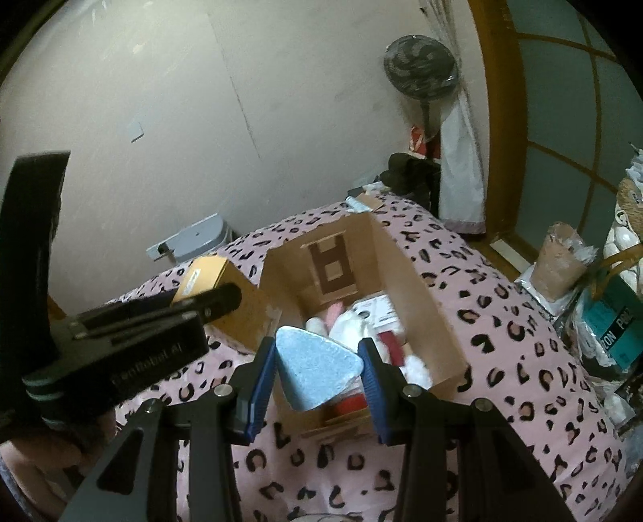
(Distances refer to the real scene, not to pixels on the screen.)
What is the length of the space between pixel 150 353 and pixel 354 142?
4.484 ft

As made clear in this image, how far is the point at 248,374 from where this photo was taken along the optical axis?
9.0 cm

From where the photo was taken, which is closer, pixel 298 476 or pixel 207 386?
pixel 298 476

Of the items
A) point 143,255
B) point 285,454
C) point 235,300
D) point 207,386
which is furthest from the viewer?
point 143,255

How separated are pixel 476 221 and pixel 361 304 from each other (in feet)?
3.605

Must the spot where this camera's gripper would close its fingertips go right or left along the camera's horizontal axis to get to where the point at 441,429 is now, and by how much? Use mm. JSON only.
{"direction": "right", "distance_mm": 36}

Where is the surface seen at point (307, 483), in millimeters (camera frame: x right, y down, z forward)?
(-11, 253, 226)

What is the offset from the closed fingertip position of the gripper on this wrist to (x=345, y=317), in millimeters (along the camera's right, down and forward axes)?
(40, 18, 208)

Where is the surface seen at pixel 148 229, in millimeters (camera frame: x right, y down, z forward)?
(-947, -272, 1149)

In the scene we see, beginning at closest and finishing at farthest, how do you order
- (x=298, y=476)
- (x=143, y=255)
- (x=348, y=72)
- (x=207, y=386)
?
(x=298, y=476) < (x=207, y=386) < (x=348, y=72) < (x=143, y=255)

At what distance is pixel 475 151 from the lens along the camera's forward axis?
0.883 meters

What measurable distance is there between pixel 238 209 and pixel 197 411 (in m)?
1.309

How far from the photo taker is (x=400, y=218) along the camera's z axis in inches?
22.58

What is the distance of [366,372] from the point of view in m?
0.097

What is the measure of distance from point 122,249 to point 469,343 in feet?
5.423

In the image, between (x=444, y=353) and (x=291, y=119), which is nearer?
(x=444, y=353)

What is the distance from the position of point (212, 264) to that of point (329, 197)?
1279 mm

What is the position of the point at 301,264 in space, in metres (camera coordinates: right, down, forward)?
(-0.020, -0.018, 0.335)

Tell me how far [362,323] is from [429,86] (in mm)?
1126

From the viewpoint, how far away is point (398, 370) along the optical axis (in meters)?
0.091

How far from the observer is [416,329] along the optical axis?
0.266 m

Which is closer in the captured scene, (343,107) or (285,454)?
(285,454)

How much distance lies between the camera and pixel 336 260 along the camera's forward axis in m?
0.341

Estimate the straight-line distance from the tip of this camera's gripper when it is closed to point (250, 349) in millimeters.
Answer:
75

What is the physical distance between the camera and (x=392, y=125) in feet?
3.778

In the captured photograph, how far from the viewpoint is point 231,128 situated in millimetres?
978

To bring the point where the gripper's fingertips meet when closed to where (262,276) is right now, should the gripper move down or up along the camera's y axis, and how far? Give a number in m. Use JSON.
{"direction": "up", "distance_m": 0.038}
